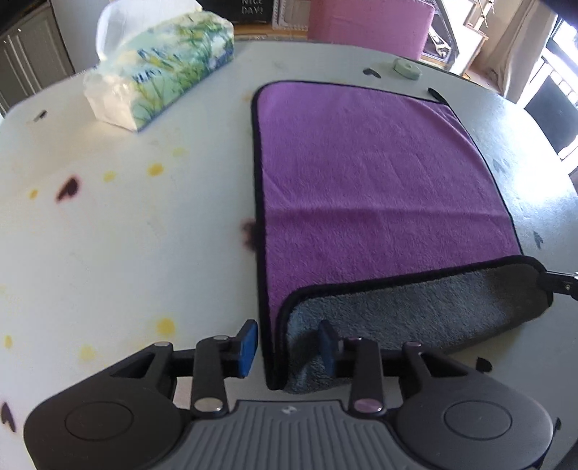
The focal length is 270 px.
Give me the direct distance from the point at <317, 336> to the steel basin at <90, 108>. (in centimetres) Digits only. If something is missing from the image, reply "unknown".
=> unknown
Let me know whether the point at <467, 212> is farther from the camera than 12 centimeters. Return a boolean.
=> True
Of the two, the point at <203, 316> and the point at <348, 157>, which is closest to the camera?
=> point at <203, 316>
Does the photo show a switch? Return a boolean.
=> False
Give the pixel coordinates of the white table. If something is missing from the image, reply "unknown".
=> <145, 253>
